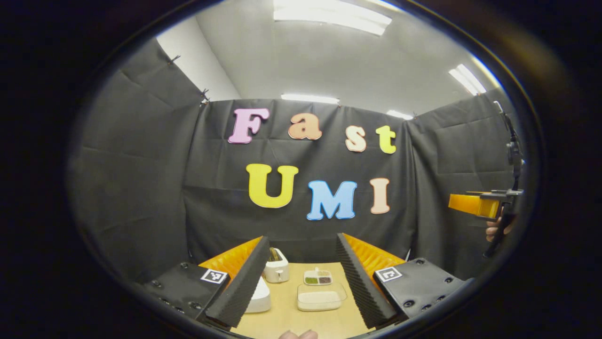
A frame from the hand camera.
distance from camera to the point at (373, 138) (inches) = 41
distance from camera to the point at (275, 221) (inches) = 40
distance from camera to the point at (328, 146) (inches) = 42
distance from camera to the point at (312, 115) (inches) = 44
